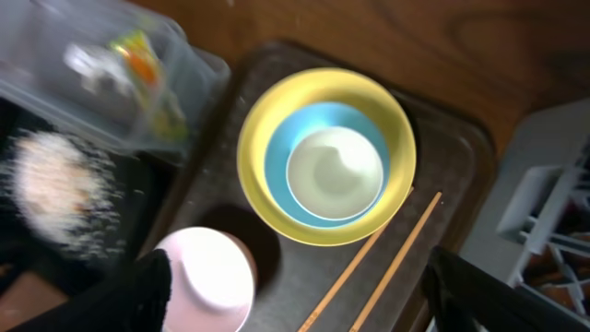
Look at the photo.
Query: How far does the camera sit from point (353, 37)? Measure in millimeters.
Result: Roughly 338 millimeters
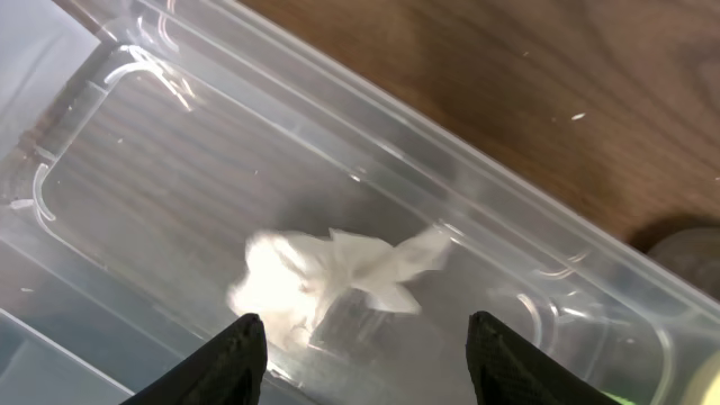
Query: How far does the camera sit from point (244, 351)? Measure in millimeters.
Result: Roughly 80 millimeters
